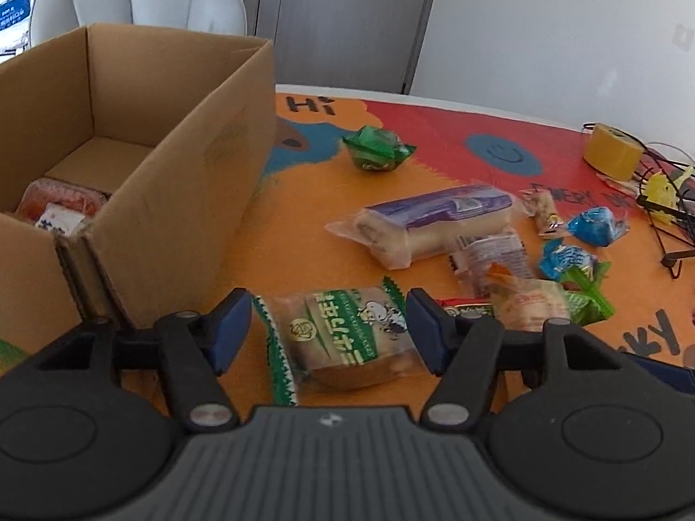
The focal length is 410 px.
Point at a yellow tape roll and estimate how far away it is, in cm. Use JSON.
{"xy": [610, 152], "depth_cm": 41.4}
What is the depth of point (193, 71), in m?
0.254
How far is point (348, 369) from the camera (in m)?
0.157
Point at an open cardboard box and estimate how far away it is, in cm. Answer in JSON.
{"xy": [183, 185], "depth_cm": 13.5}
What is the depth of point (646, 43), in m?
0.657
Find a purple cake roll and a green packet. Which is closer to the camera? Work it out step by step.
Purple cake roll: at (433, 223), depth ≈ 23.3 cm
Green packet: at (379, 150), depth ≈ 30.0 cm
Depths: 23.3 < 30.0
Closer to the camera: purple cake roll
